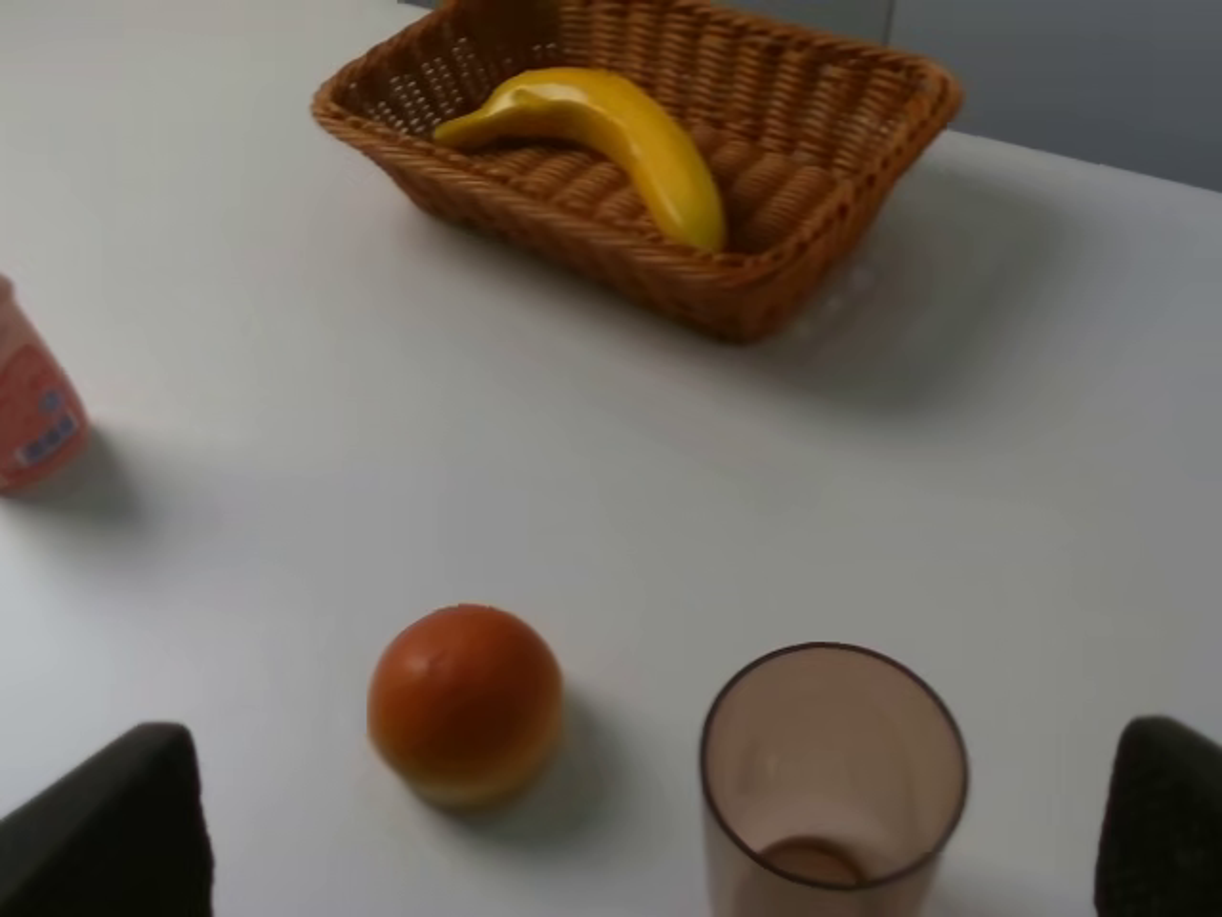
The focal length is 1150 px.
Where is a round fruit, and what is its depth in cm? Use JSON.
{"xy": [468, 702], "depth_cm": 36.8}
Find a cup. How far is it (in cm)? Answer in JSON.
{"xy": [835, 784], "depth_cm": 35.7}
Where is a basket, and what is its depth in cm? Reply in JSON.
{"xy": [841, 251], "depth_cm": 55.2}
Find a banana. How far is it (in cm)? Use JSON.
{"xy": [611, 134], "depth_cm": 60.1}
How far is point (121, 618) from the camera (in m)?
0.462
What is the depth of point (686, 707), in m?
0.419
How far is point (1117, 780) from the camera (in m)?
0.117
